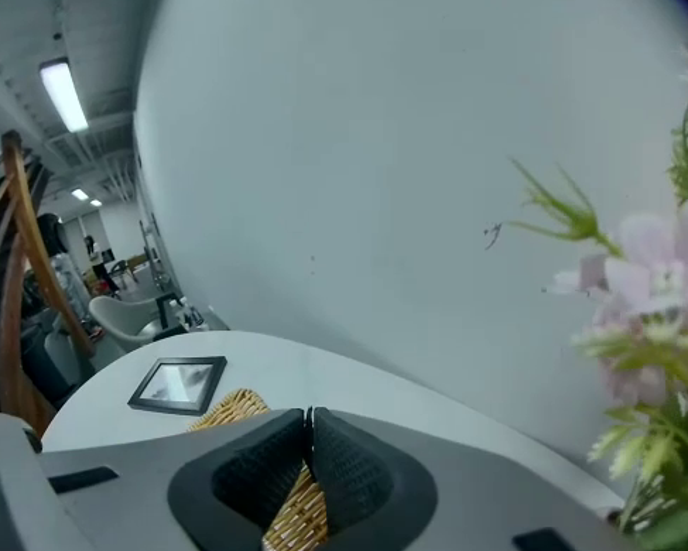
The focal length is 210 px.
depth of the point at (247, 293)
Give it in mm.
About 635 mm.
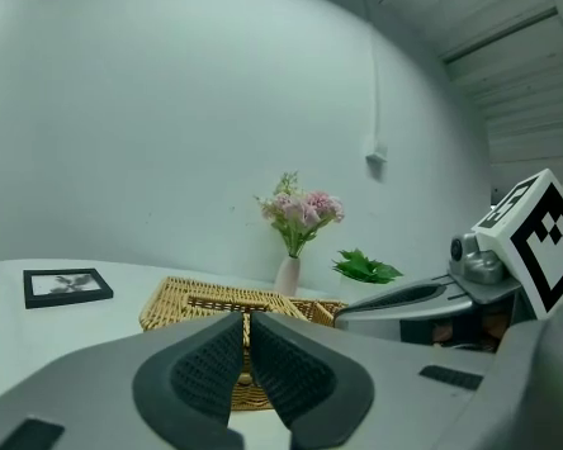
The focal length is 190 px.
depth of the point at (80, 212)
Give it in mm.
About 405 mm.
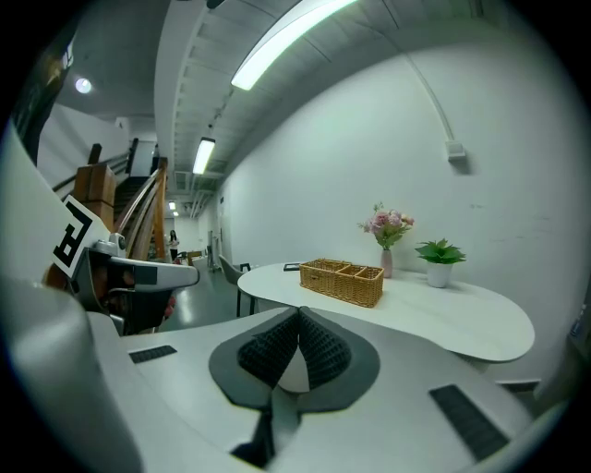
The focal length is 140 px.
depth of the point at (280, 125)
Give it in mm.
About 1384 mm.
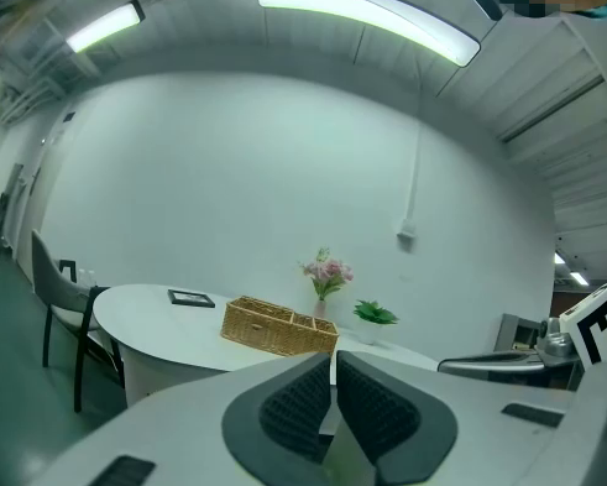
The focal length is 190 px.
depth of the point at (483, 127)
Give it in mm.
About 1170 mm.
